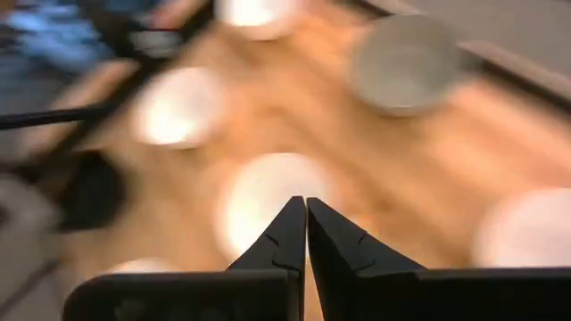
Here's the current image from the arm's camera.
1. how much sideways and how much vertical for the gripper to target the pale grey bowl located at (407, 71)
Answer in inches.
Right 7.2 inches, then up 1.0 inches
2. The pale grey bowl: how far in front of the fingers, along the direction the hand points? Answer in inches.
15.0 inches
